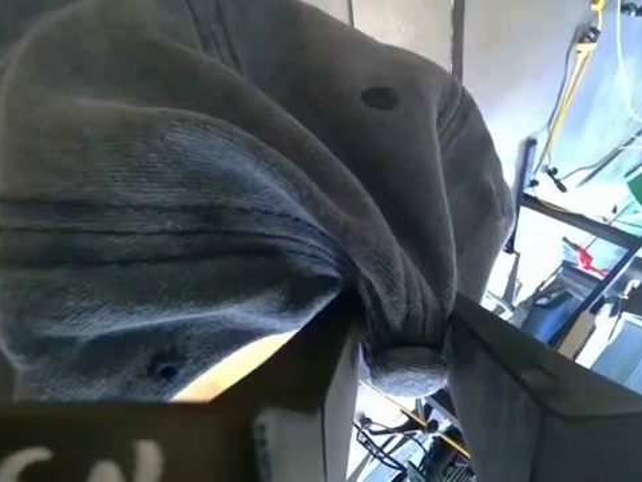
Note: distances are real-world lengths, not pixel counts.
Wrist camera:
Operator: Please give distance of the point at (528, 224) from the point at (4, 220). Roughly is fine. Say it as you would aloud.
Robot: Two hundred fifty-nine centimetres
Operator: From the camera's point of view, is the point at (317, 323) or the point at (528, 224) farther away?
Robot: The point at (528, 224)
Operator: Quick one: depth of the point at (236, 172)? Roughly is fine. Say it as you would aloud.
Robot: Ten centimetres
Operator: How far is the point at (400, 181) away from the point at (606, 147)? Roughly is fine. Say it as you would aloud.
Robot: Three hundred forty-two centimetres
